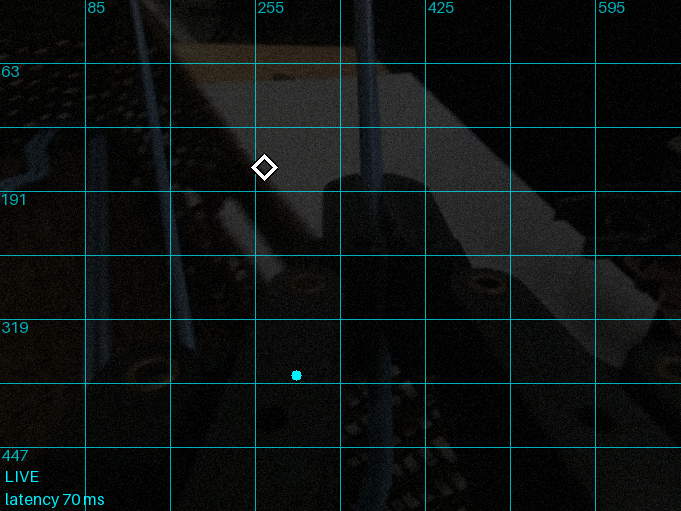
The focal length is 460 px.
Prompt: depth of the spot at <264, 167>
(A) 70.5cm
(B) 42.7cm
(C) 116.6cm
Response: (B)

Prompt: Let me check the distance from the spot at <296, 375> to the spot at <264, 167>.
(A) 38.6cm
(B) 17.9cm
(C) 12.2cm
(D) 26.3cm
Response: (A)

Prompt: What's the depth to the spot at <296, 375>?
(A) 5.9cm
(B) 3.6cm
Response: (A)

